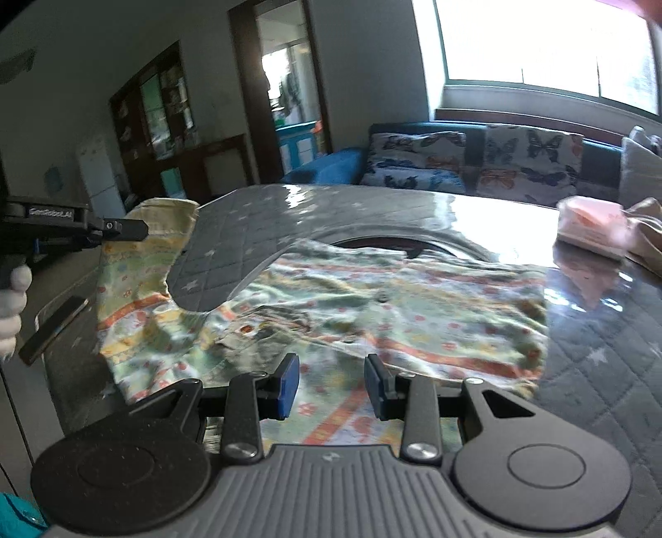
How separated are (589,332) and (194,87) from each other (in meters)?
3.554

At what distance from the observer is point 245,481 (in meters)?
0.046

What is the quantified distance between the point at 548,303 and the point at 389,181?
5.014ft

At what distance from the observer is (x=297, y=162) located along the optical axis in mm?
3450

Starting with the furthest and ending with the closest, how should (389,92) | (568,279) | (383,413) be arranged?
1. (389,92)
2. (568,279)
3. (383,413)

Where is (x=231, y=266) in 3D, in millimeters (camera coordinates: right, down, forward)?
(-143, -29, 427)

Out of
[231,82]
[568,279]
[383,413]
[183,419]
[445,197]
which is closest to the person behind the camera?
[183,419]

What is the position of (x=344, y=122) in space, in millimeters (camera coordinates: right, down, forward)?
(104, -1210, 2047)

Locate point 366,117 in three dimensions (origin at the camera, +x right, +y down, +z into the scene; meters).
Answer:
(0.256, -1.199, 1.945)

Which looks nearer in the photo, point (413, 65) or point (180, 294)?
point (180, 294)

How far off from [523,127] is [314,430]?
6.034ft

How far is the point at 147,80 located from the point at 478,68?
400.7 cm

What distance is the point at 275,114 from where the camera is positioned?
3.481 meters

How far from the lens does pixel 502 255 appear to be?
35.0cm

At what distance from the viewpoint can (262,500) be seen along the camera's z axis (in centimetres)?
4.1

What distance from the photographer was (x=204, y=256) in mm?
473

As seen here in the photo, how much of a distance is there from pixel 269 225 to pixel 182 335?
31.2 cm

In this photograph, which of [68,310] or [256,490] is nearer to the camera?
[256,490]

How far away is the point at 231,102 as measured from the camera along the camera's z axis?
2418mm

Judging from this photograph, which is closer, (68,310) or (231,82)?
(68,310)

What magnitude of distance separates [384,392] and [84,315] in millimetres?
503

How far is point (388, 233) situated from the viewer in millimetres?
449

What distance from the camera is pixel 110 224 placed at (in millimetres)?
186
